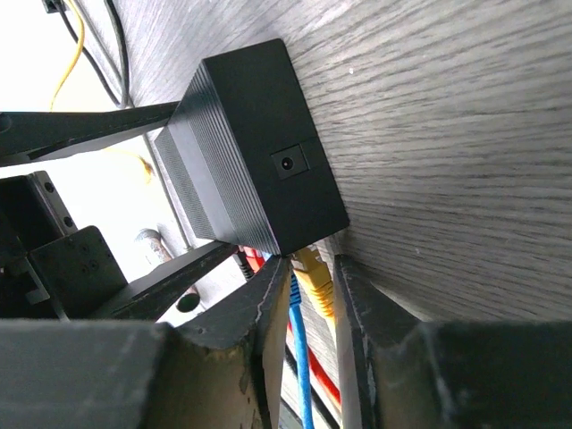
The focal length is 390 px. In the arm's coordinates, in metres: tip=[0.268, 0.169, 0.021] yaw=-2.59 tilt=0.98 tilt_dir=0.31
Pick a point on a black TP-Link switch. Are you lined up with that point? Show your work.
Black TP-Link switch: at (239, 147)
Spot straight below the gripper: (311, 259)
Gap right in the picture ≈ -0.012 m
Gap up in the picture ≈ 0.049 m
Picture right, in the arm's axes = (cos(yaw), sin(yaw)) = (cos(-2.59), sin(-2.59)) = (-0.852, -0.524)
Picture up, in the arm's axes = (-sin(yaw), cos(yaw)) = (0.524, -0.852)
Move = gap right * picture right + gap up * picture up = -0.012 * (-0.852, -0.524) + 0.049 * (0.524, -0.852) = (0.036, -0.035) m
Goal = tip + move = (0.268, 0.169) + (0.036, -0.035) = (0.304, 0.134) m
Length of the move = sqrt(0.036^2 + (-0.035)^2) = 0.050 m
Lined up (within 0.02 m)? 0.050 >= 0.02, so no
